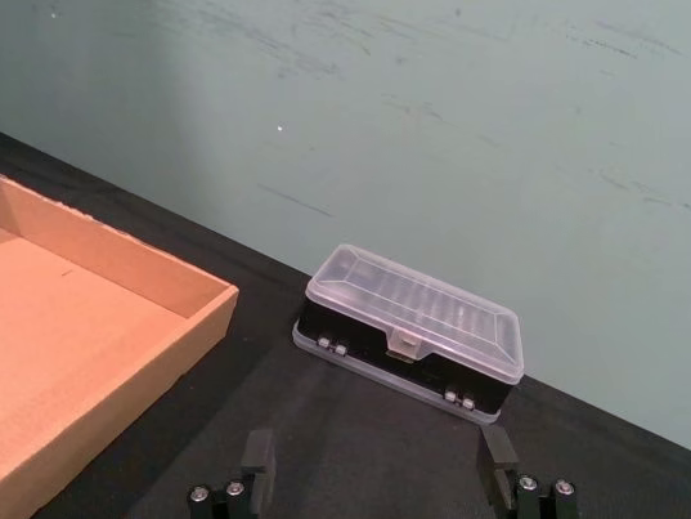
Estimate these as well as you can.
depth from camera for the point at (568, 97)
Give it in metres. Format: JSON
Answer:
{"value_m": 0.570}
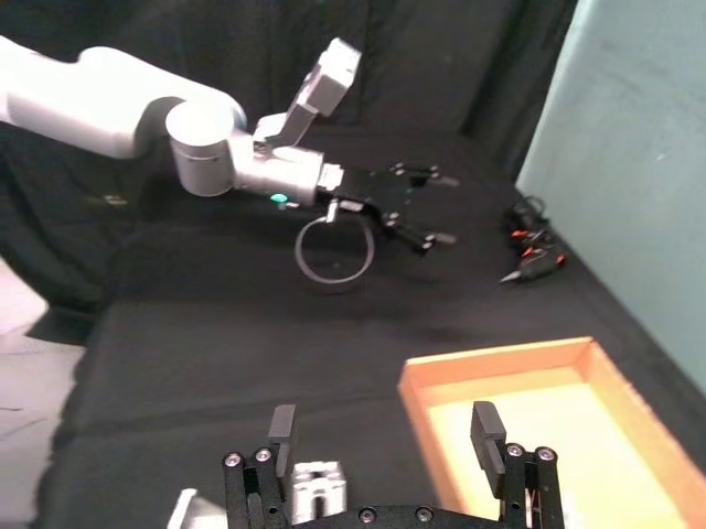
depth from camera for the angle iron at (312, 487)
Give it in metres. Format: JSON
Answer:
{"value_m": 0.299}
